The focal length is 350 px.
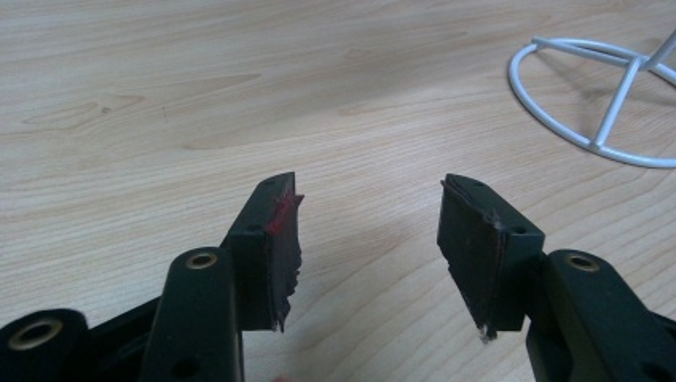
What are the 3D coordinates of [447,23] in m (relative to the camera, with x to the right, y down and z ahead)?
(0.093, -0.143, 0.293)

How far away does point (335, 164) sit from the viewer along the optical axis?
0.187 m

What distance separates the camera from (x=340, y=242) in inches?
6.23

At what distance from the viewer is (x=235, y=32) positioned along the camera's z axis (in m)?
0.258

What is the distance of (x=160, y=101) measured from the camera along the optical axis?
0.207 m

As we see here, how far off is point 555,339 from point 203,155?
0.170 meters

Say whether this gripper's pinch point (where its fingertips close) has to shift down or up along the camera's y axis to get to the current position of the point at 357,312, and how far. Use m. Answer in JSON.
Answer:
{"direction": "down", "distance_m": 0.047}

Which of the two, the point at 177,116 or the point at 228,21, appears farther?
the point at 228,21

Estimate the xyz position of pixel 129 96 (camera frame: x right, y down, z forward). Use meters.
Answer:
(-0.125, -0.057, 0.207)

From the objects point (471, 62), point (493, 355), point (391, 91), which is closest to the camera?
point (493, 355)

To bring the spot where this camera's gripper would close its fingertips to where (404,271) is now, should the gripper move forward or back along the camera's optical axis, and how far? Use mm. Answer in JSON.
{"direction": "forward", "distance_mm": 40}

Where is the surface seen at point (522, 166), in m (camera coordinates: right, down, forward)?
(0.105, -0.014, 0.196)

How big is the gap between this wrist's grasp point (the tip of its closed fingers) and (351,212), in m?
0.058

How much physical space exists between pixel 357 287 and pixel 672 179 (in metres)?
0.198

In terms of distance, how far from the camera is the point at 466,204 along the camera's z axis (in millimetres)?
88

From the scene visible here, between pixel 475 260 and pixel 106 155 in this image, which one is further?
pixel 106 155

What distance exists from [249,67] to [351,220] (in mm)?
136

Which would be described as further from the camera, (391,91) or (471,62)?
(471,62)

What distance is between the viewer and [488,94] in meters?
0.236

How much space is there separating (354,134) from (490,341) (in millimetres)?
124

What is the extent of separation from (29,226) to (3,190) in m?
0.028

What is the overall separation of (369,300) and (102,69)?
0.219m

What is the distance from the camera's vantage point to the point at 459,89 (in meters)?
0.237

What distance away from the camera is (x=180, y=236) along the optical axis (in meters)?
0.155

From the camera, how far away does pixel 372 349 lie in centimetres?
13.2

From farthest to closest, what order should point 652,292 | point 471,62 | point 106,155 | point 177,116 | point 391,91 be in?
point 471,62 > point 391,91 > point 177,116 > point 106,155 > point 652,292

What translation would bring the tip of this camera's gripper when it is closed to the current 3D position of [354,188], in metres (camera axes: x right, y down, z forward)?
(-0.001, -0.003, 0.066)
